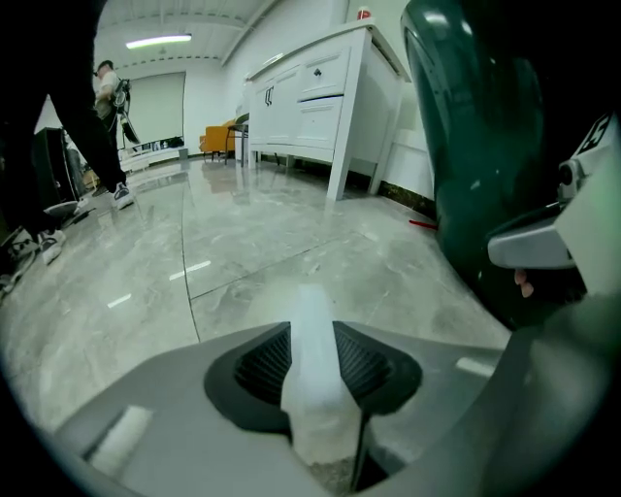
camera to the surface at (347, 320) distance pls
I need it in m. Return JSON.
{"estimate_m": 0.183}
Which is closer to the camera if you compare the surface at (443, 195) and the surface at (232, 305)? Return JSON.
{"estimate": "surface at (232, 305)"}
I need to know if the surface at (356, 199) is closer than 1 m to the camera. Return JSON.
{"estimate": true}
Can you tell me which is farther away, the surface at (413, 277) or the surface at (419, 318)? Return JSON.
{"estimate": "surface at (413, 277)"}
